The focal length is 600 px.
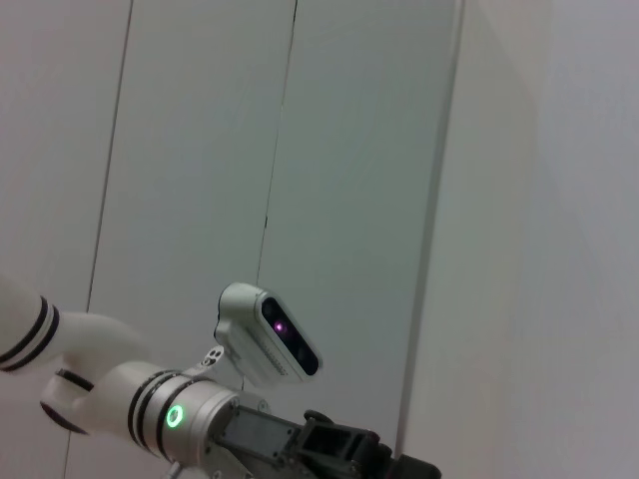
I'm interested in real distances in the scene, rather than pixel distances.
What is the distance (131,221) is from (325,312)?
46.1 cm

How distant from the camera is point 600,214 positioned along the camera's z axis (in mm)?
708

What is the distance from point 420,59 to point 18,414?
113.4 cm

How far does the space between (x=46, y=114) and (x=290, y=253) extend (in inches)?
22.99

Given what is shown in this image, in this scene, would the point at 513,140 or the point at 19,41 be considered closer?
the point at 513,140

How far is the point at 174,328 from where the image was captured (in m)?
1.308

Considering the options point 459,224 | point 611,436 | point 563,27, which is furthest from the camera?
point 459,224

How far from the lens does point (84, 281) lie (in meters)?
1.294

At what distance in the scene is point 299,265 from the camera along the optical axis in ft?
4.294

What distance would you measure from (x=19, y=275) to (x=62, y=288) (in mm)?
93

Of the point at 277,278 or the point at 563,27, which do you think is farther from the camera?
the point at 277,278

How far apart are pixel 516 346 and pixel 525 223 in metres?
0.177

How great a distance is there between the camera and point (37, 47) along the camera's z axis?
1.263 meters

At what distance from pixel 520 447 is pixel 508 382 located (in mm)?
91

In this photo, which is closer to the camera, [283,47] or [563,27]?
[563,27]

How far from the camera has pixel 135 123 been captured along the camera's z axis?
1287 mm

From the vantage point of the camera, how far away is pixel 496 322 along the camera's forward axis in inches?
36.24

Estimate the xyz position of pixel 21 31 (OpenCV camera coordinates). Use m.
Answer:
(-0.629, -0.434, 1.258)

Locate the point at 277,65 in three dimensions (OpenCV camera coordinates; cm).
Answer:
(-10.4, -37.1, 127.7)

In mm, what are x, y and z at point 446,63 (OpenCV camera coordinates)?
(251, -372, 1267)

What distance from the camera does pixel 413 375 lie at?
49.26 inches

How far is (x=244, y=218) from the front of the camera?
1306 mm

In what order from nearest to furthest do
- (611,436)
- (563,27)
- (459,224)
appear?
1. (611,436)
2. (563,27)
3. (459,224)
